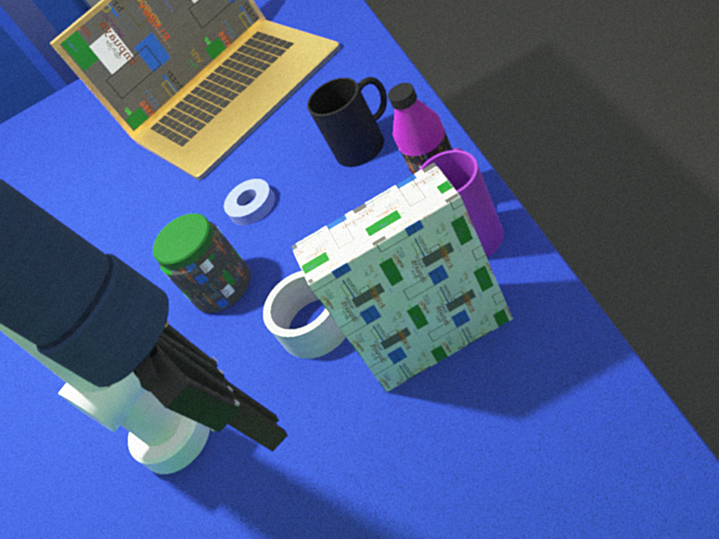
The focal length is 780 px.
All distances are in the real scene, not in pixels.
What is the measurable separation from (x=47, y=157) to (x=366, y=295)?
3.100 feet

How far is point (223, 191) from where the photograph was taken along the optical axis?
117.0 cm

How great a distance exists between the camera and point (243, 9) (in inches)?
54.68

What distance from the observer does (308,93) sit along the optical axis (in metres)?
1.243

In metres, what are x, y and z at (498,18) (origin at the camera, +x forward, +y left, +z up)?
(2.570, -0.457, 0.826)

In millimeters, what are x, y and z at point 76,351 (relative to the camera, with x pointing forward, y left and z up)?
(396, 143, -41)

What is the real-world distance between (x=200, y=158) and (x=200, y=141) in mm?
43

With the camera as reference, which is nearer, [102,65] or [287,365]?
[287,365]

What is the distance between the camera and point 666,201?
73.41 inches

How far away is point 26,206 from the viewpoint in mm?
378

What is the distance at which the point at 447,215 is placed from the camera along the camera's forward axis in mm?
703

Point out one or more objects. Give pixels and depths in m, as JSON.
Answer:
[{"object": "mug", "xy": [351, 121], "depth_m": 1.031}, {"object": "laptop", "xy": [189, 68], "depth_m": 1.363}, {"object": "box", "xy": [405, 277], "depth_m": 0.735}]

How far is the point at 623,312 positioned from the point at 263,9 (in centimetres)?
99.5

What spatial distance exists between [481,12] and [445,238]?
2107 mm

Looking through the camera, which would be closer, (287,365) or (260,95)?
(287,365)

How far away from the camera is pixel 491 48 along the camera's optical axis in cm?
248.6

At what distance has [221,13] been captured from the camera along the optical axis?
1367 mm

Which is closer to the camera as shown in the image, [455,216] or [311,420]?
[455,216]
